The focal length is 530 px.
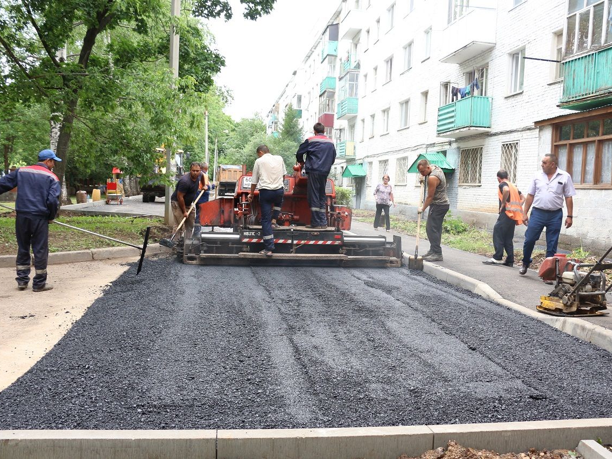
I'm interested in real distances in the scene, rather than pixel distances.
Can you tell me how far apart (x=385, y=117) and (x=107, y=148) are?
1827 cm

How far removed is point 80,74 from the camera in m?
11.5

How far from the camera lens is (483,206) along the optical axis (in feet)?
59.3

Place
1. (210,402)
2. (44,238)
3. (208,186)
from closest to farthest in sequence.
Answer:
(210,402), (44,238), (208,186)

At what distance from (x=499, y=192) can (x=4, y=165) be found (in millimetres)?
31368

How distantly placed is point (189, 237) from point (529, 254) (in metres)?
5.75

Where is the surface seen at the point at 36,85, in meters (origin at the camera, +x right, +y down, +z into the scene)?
(-5.63, -3.02, 11.16)

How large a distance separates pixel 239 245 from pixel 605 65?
8.98m

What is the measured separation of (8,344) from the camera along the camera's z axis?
4.51 meters

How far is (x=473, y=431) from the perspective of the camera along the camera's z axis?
2.92 m

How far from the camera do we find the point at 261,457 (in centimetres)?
275

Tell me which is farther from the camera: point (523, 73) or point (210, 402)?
point (523, 73)

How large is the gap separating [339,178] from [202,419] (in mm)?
37017

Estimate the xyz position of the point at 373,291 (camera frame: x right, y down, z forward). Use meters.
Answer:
(0.89, 0.82, 7.09)

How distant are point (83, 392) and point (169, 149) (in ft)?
32.2

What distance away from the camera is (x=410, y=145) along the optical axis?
24.8 meters

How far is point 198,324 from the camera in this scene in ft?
16.9

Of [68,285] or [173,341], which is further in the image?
[68,285]

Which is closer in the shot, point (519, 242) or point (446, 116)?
point (519, 242)

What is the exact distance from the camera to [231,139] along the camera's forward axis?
78.5 metres

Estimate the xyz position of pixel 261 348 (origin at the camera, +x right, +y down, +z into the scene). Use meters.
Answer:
(-0.37, 0.99, 4.44)

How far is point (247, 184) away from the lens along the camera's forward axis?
1100 cm

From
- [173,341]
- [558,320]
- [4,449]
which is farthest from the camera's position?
[558,320]
